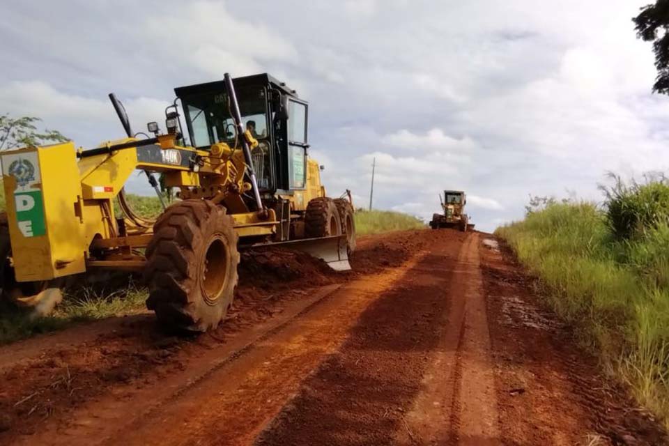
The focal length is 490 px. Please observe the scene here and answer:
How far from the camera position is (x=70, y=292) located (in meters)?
5.86

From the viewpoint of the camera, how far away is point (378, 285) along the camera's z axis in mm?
7492

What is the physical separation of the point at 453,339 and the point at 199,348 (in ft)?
7.93

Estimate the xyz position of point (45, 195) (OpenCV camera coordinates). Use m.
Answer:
(-2.48, -0.24, 4.22)

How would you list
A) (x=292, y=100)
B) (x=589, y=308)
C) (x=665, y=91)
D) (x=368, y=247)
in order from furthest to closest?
1. (x=368, y=247)
2. (x=665, y=91)
3. (x=292, y=100)
4. (x=589, y=308)

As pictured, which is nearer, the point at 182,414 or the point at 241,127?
the point at 182,414

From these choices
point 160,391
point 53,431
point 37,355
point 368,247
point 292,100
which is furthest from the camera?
point 368,247

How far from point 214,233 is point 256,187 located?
199 cm

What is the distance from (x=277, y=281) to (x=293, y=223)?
6.30 ft

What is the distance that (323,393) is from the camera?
3422 millimetres

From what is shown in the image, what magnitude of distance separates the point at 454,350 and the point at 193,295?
2403mm

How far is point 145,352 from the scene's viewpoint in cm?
415

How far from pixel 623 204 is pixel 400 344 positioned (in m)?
7.04

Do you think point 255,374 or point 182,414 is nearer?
point 182,414

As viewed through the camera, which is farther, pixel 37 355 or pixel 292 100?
pixel 292 100

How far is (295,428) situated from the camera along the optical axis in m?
2.91

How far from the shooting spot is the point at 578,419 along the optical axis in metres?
3.23

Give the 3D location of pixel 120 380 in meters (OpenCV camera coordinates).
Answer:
(-1.59, 1.17, 3.64)

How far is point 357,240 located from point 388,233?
548 cm

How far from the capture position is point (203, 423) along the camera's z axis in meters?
2.99

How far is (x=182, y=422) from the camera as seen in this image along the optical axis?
118 inches

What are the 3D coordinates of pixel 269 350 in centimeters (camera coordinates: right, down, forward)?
(-58, 113, 436)

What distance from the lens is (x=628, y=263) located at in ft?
25.2
